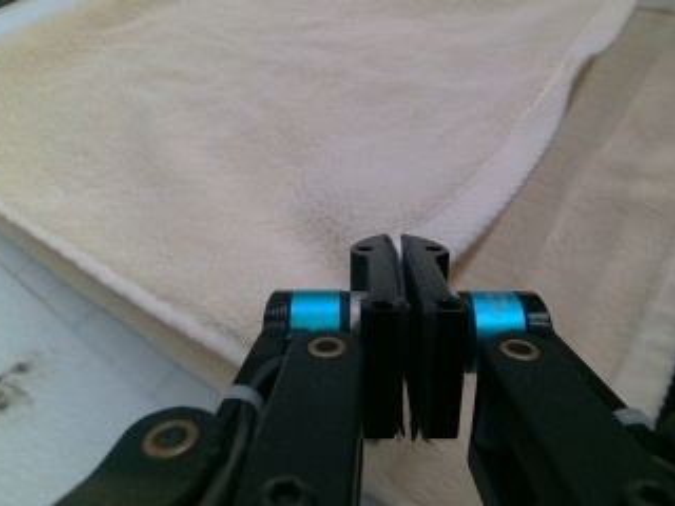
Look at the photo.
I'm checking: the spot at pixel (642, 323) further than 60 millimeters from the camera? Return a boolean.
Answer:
true
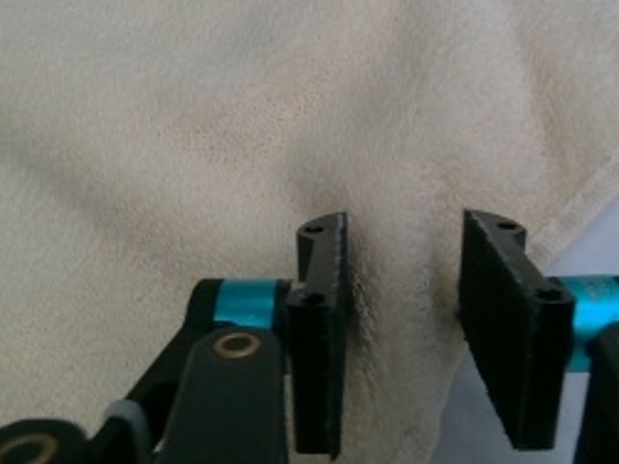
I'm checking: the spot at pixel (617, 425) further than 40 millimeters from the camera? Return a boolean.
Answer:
true
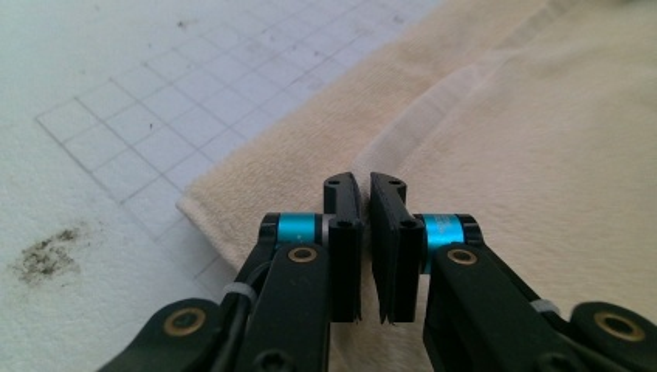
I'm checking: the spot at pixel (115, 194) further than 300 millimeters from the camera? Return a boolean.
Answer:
false
